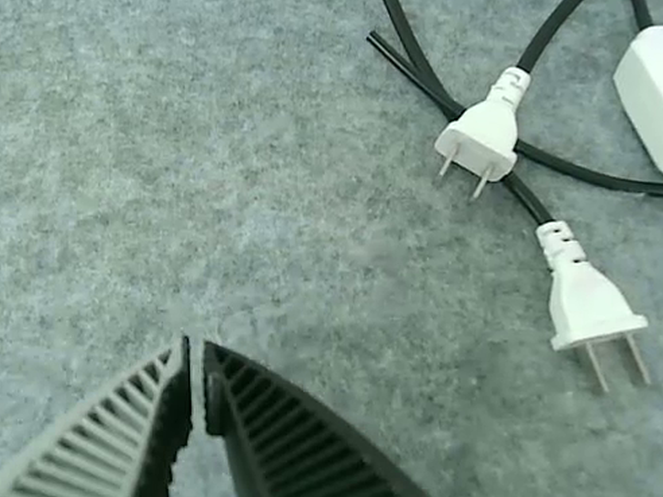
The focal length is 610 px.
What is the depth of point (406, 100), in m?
0.222
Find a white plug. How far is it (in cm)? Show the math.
Position in the image: (480, 138)
Edge pixels: (468, 109), (515, 157)
Size in the image = sqrt((515 - 468)^2 + (157 - 109)^2) = 67 px
Physical size ≈ 2.2 cm
Depth = focal length * physical size / size in the image = 610 * 2.2 / 67 = 20.0 cm
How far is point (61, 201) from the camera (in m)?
0.209
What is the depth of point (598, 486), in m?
0.168
